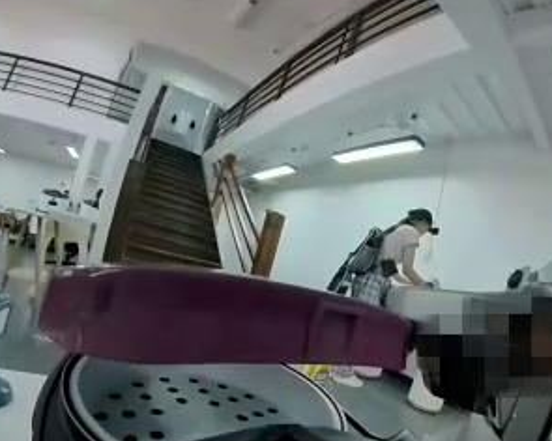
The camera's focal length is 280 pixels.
Of the surface at <337, 163> and the surface at <176, 247>, the one nearer the lens is the surface at <176, 247>.
Of the surface at <481, 243> and the surface at <217, 36>, the one nearer the lens is the surface at <481, 243>.
Of the surface at <369, 126> and the surface at <464, 180>, the one nearer the lens is the surface at <464, 180>.
